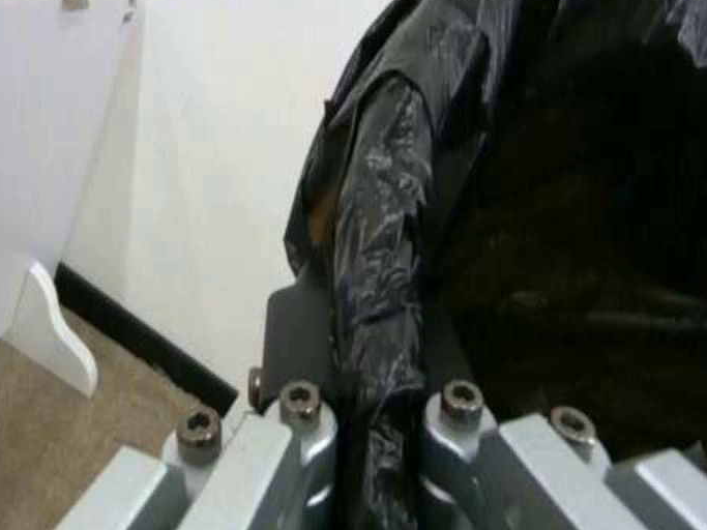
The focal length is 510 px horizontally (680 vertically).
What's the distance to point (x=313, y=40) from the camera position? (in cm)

roughly 61.4cm

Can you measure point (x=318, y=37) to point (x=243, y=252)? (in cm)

roughly 26.6cm

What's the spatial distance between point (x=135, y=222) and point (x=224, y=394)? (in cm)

roughly 26.1cm

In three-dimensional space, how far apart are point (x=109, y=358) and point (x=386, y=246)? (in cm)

roughly 77.8cm

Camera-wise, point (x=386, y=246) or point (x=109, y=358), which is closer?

point (x=386, y=246)

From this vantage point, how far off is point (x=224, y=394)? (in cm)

roughly 83.8cm

